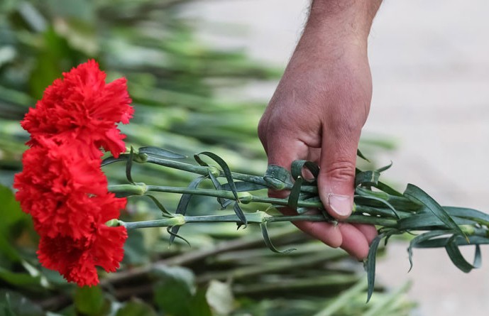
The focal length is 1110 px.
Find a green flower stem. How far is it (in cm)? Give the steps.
Pixel: (253, 219)
Opposite edges: (116, 224), (393, 219)
Span in pixels = √((393 − 116)² + (224 − 219)²) = 277 px
True span ≈ 19.9 cm
Distance = focal length × true span ÷ span in pixels = 1110 × 19.9 ÷ 277 = 79.7 cm
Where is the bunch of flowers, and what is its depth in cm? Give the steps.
Pixel: (75, 173)
Opposite edges: (71, 280), (77, 67)
Span in pixels = √((77 − 71)² + (280 − 67)²) = 213 px
True span ≈ 13.8 cm
Distance = focal length × true span ÷ span in pixels = 1110 × 13.8 ÷ 213 = 71.9 cm
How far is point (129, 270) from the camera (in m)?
1.153
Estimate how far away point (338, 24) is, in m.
0.904
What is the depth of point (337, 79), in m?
0.879
